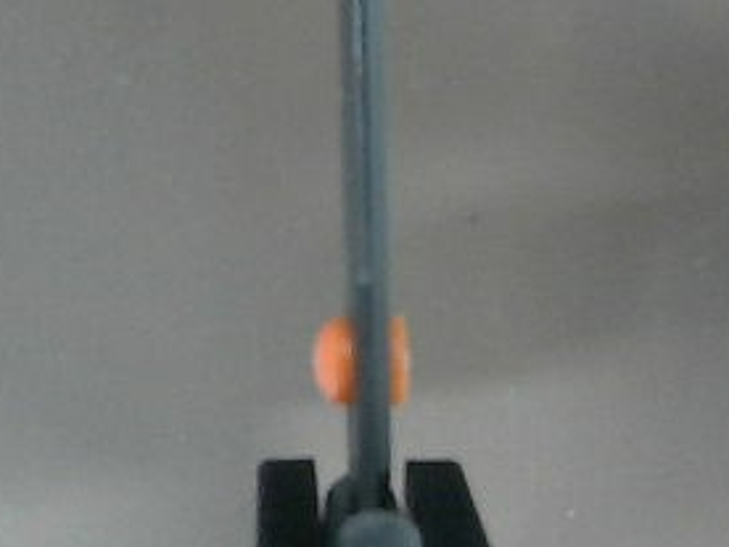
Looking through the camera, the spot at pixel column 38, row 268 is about 20.7 cm away.
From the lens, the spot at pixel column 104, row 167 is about 20.2 cm away.
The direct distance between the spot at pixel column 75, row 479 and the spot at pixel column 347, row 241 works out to 6.6 cm.
